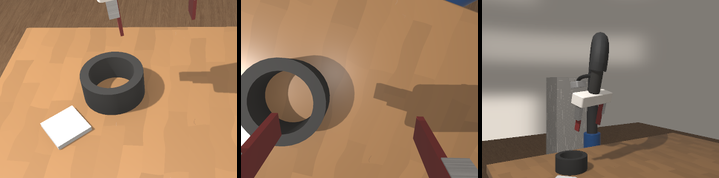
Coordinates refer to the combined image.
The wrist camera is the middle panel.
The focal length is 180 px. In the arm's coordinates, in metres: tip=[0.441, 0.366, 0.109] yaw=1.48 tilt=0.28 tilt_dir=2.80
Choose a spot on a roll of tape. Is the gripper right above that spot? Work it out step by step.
Roll of tape: pixel (259, 108)
Where the gripper would land: (347, 97)
Error right in the picture: about -0.113 m
Error up in the picture: about -0.011 m
Picture right, in the arm's axes = (cos(yaw), sin(yaw)) = (cos(1.48), sin(1.48)) = (0.091, 0.996)
Picture up, in the arm's axes = (-sin(yaw), cos(yaw)) = (-0.996, 0.091)
Move = error right * picture right + error up * picture up = -0.113 * (0.091, 0.996) + (-0.011) * (-0.996, 0.091) = (0.001, -0.114) m
Target = tip + move = (0.441, 0.366) + (0.001, -0.114) = (0.442, 0.252) m
Length of the move = sqrt(0.001^2 + (-0.114)^2) = 0.114 m
Lined up (within 0.02 m)? 0.114 >= 0.02, so no
